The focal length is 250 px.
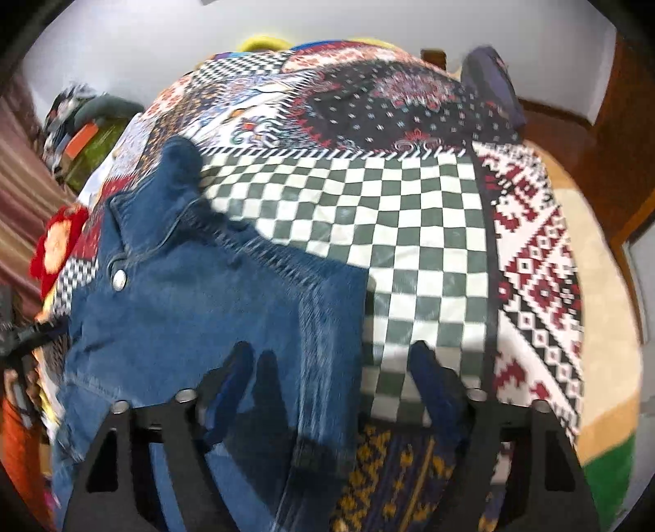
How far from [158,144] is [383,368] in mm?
540

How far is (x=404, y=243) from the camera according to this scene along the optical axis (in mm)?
154

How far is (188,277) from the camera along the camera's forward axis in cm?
17.1

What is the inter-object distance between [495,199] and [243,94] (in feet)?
1.044

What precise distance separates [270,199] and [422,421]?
183mm

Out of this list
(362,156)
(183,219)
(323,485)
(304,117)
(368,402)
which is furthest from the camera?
(304,117)

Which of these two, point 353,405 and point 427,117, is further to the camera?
point 427,117

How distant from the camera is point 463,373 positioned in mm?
113

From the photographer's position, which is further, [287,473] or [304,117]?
[304,117]

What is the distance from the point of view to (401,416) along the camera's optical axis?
0.381 ft

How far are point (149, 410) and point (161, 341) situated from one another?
12.3 centimetres

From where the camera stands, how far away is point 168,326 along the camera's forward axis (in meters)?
0.163

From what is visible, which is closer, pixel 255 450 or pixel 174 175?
pixel 255 450

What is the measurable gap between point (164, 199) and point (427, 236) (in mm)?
201

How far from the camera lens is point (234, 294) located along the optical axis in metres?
0.159

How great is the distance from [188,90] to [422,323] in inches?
24.61

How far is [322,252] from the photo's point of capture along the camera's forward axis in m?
0.167

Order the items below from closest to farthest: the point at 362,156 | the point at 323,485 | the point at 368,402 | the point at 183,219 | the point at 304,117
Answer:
the point at 323,485, the point at 368,402, the point at 183,219, the point at 362,156, the point at 304,117

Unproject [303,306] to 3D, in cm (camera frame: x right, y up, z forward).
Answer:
(-1.4, -2.3, 14.5)

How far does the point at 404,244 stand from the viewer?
0.153 metres

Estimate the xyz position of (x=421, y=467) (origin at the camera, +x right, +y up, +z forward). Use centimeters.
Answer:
(5.1, -10.9, 9.8)

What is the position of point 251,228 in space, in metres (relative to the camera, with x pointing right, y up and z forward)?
(-0.057, 0.028, 0.181)

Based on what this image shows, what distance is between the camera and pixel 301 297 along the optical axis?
149mm
